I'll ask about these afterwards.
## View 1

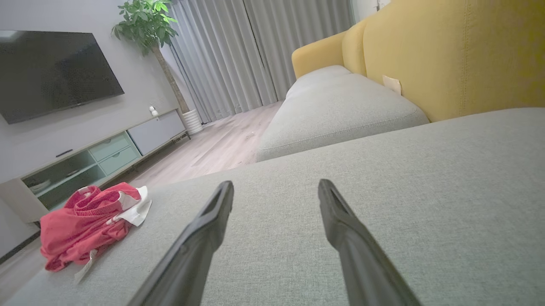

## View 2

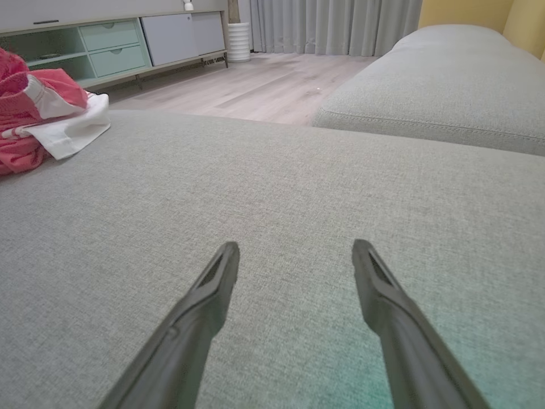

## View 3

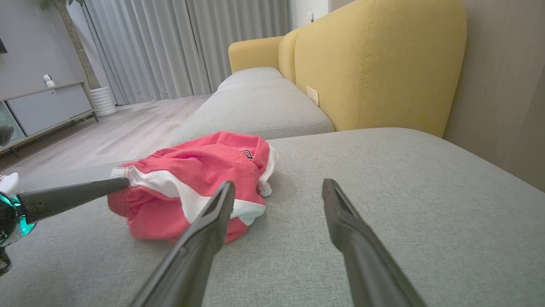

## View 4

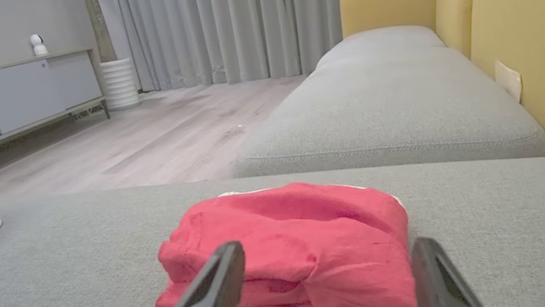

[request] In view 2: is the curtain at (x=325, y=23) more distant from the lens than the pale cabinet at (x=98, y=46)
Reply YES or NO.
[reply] YES
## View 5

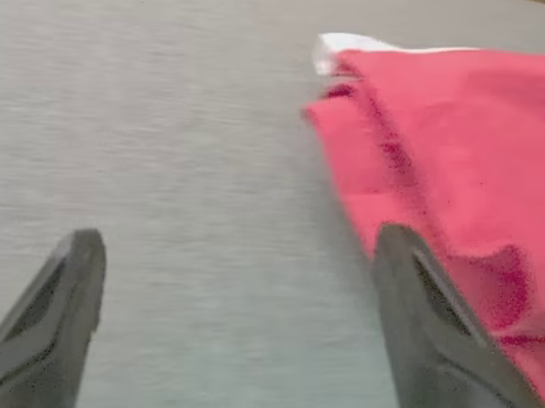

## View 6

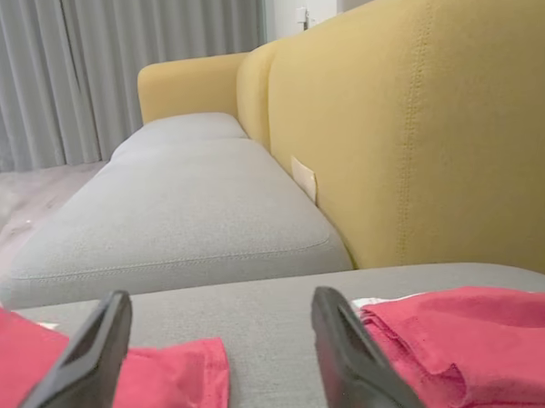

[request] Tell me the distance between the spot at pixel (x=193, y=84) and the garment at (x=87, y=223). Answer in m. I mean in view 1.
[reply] 4.19 metres
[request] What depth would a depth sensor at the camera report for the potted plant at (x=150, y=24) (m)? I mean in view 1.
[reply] 2.81 metres
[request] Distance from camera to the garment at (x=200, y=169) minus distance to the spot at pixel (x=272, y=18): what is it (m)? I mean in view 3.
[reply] -3.22 metres
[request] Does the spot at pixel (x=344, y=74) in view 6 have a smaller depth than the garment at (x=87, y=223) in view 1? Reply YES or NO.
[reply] NO
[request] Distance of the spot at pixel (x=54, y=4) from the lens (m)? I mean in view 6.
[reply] 3.44 metres
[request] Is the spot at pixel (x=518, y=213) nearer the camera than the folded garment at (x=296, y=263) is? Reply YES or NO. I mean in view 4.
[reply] NO
